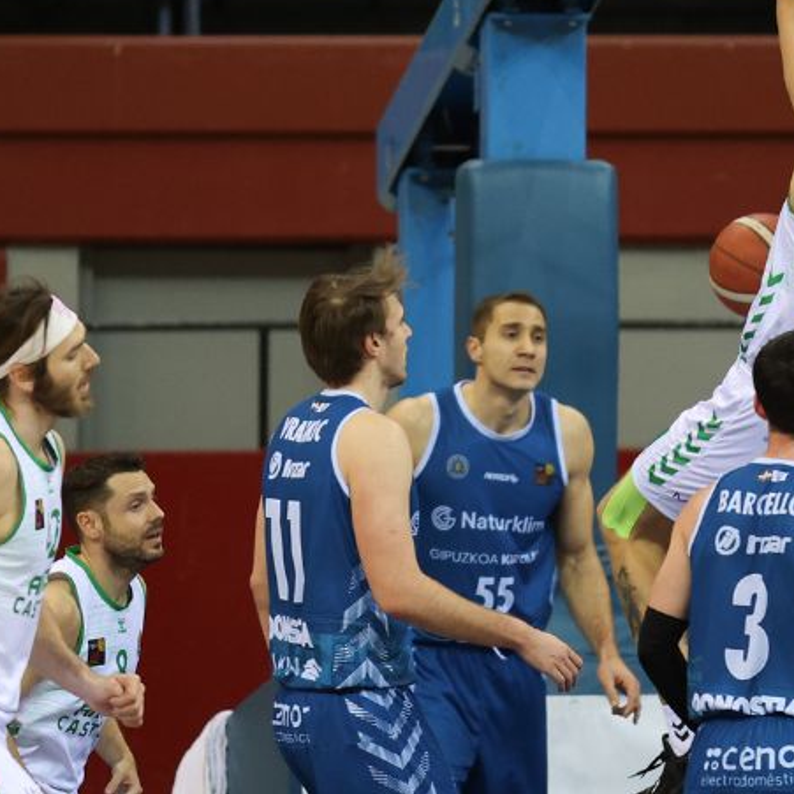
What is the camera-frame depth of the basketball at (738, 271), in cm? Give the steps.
Edges: (761, 213), (735, 314)
Physical span parallel to the image plane ≈ 28.9 cm
Apparent span = √((761 - 735)² + (314 - 213)²) = 104 px
Focal length ≈ 5980 px
Depth = focal length × physical span / apparent span = 5980 × 28.9 / 104 = 1661.8 cm
